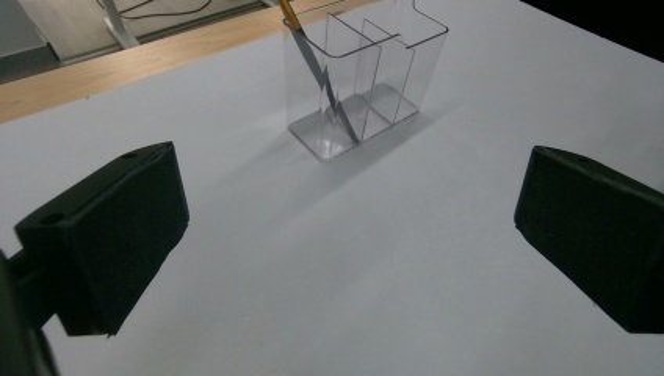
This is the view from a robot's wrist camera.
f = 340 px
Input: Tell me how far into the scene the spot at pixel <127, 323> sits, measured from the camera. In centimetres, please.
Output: 20.1 centimetres
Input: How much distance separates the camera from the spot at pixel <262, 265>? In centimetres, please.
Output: 23.1 centimetres
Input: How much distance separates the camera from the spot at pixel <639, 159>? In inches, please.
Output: 12.9 inches
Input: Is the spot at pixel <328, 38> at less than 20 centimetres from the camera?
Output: nope
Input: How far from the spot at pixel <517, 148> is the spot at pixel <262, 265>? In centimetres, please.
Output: 25.9 centimetres
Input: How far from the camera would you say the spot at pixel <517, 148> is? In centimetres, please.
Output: 32.3 centimetres
